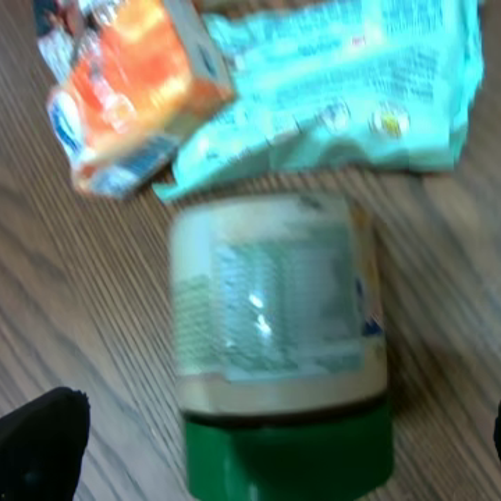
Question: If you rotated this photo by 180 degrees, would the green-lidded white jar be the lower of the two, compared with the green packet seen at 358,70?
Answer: no

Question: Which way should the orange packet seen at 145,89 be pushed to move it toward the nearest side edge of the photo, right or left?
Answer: left

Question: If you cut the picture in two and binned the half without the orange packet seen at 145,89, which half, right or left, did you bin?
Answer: right

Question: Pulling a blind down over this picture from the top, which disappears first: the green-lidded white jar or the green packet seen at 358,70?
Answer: the green packet

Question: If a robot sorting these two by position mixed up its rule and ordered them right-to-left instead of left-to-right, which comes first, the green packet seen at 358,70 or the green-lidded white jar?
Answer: the green packet

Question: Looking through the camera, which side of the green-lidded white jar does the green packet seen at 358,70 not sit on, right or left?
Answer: left

